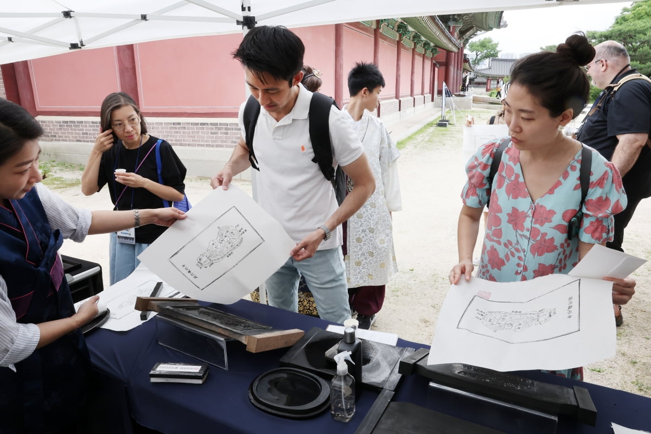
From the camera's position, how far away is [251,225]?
1.34 m

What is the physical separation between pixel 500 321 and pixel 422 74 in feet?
70.1

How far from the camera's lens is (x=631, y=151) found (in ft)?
7.89

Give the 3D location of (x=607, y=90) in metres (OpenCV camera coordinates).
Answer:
(1.76, -0.79, 2.59)

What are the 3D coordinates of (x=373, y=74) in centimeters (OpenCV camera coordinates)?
(30, -89, 261)

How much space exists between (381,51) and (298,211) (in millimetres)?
11688

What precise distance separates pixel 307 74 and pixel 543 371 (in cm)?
188

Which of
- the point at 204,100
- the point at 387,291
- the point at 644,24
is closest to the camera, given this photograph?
the point at 387,291

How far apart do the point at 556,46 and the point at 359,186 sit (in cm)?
77

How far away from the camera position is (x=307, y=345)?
4.02 ft

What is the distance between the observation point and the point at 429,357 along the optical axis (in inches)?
37.4

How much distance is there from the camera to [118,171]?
1.83 m

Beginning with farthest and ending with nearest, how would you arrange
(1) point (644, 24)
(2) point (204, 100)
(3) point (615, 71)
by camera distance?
1. (1) point (644, 24)
2. (2) point (204, 100)
3. (3) point (615, 71)

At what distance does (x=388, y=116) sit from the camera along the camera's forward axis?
13117 millimetres

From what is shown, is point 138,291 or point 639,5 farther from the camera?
point 639,5

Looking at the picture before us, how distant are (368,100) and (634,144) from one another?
157 cm

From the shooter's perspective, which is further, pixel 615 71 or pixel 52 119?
pixel 52 119

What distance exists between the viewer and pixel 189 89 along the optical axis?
283 inches

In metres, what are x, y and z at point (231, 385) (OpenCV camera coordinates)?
(-0.25, 0.45, 1.11)

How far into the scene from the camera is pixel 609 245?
106 inches

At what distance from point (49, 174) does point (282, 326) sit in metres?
8.01

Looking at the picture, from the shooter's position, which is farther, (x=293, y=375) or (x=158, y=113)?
(x=158, y=113)

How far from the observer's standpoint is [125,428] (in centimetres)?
122
